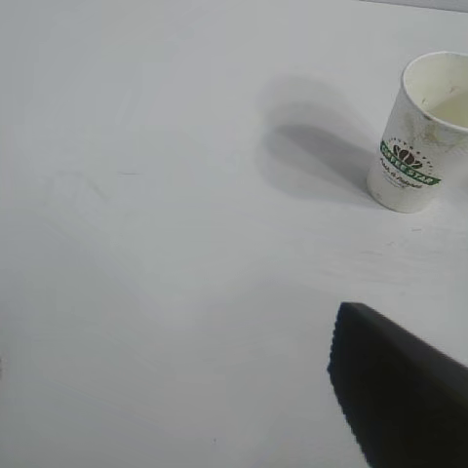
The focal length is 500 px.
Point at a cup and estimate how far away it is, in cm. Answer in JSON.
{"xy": [429, 136], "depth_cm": 37.5}
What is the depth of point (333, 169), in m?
0.48
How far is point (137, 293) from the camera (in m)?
0.41
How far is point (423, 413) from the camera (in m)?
0.09
